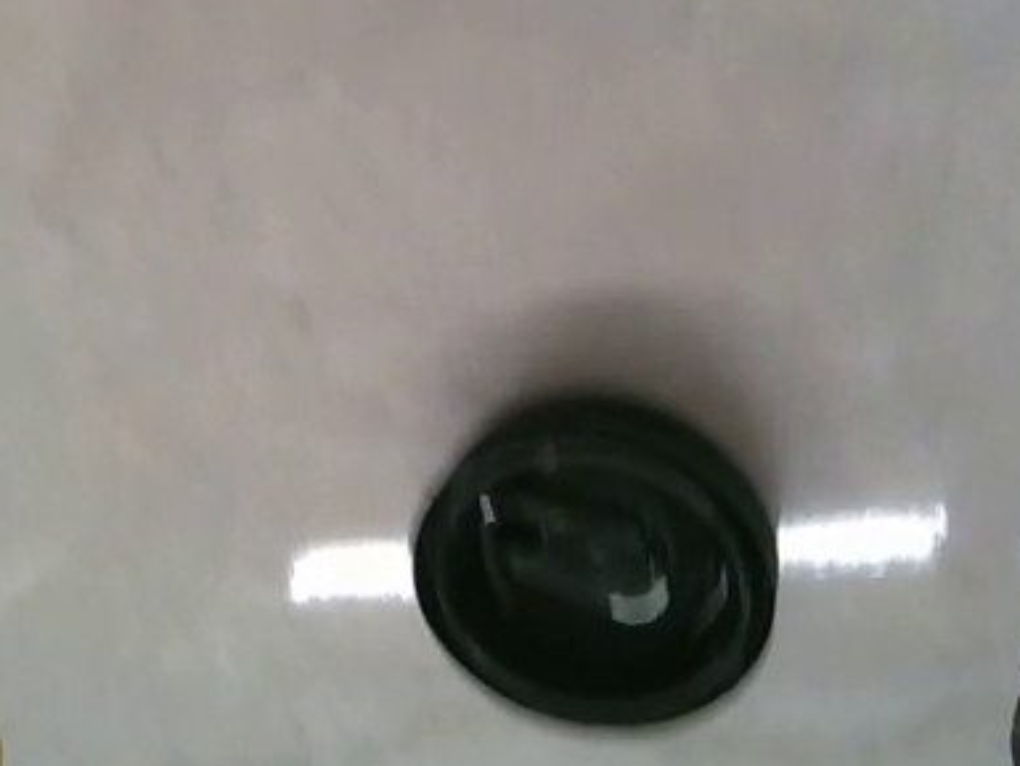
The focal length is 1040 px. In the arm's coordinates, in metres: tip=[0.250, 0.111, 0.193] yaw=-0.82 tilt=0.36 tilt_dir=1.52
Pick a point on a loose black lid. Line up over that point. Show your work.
Loose black lid: at (592, 563)
Spot straight below the gripper: (690, 316)
Gap right in the picture ≈ -0.023 m
Gap up in the picture ≈ -0.064 m
Picture right, in the arm's axes = (cos(yaw), sin(yaw)) = (cos(-0.82), sin(-0.82)) = (0.682, -0.731)
Picture up, in the arm's axes = (-sin(yaw), cos(yaw)) = (0.731, 0.682)
Move = gap right × picture right + gap up × picture up = -0.023 × (0.682, -0.731) + (-0.064) × (0.731, 0.682) = (-0.062, -0.027) m
New position = tip + move = (0.250, 0.111) + (-0.062, -0.027) = (0.188, 0.084) m
Length of the move = √((-0.062)² + (-0.027)²) = 0.068 m
Lined up before the move (within 0.02 m)? 0.068 ≥ 0.02, so no
